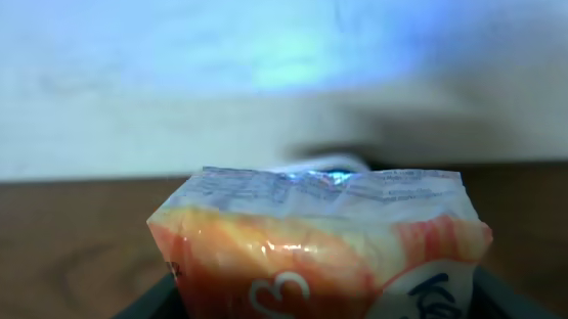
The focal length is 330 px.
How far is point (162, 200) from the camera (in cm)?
31.7
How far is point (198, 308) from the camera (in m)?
0.067
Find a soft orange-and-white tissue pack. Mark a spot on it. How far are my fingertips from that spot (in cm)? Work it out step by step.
Where the fingertips would meet: at (313, 271), depth: about 9.5 cm
Soft orange-and-white tissue pack: at (317, 254), depth: about 5.9 cm
Forward = object depth - fingertip depth = 5.9 - 9.5 = -3.6 cm
Right of the fingertips: about 0.1 cm
Down from the fingertips: about -1.6 cm
Straight-line distance = sqrt(forward^2 + right^2 + down^2) = sqrt((-3.6)^2 + 0.1^2 + (-1.6)^2) = 3.9 cm
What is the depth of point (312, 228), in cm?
6.0
